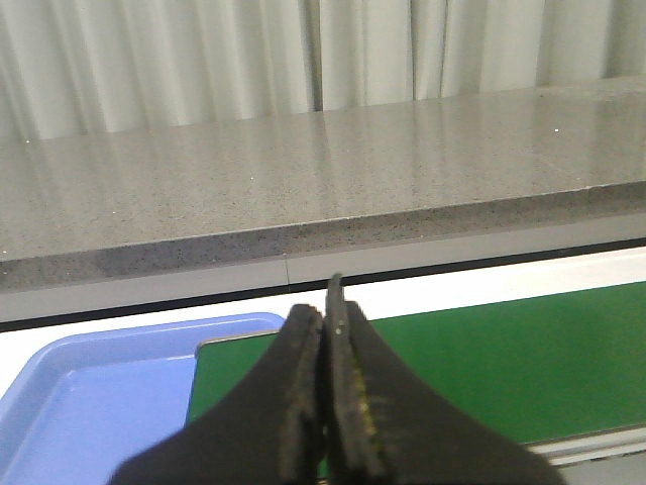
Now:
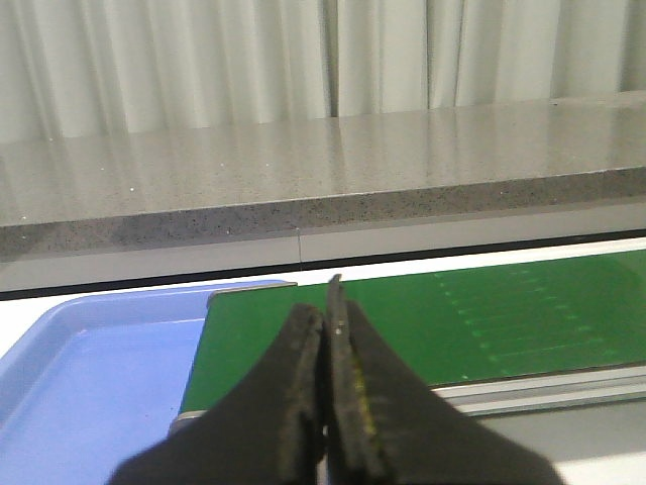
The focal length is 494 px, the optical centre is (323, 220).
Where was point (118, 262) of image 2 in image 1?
[104, 292]
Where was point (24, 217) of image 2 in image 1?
[5, 251]
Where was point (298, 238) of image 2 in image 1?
[285, 261]
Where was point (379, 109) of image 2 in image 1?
[364, 101]
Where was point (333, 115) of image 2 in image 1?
[317, 109]
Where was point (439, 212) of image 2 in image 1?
[426, 233]
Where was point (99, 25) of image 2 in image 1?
[71, 23]
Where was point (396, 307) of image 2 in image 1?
hidden
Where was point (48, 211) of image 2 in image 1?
[29, 242]
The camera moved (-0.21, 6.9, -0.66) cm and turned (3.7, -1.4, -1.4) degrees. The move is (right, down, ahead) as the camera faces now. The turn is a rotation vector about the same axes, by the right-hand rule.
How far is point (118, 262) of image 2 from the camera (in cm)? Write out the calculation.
Same point in image 1: (104, 292)
Lens distortion: small
With the camera's turn undone = (104, 292) rotated by (-3.7, 1.4, 1.4) degrees = (114, 319)
Disparity in y = 319 - 262 = 57 px
Pixels from centre = 319 - 220 = 99 px
Depth = (focal length * move down - pixels from centre * move ahead) / disparity = (494 * 6.9 - 99 * (-0.66)) / 57 = (3408.6 - (-65.34)) / 57 = 3473.94 / 57 = 60.9 cm
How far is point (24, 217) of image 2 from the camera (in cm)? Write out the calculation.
Same point in image 1: (5, 251)
Lens distortion: small
With the camera's turn undone = (5, 251) rotated by (-3.7, 1.4, 1.4) degrees = (19, 275)
Disparity in y = 275 - 217 = 58 px
Pixels from centre = 275 - 220 = 55 px
Depth = (focal length * move down - pixels from centre * move ahead) / disparity = (494 * 6.9 - 55 * (-0.66)) / 58 = (3408.6 - (-36.3)) / 58 = 3444.9 / 58 = 59.4 cm
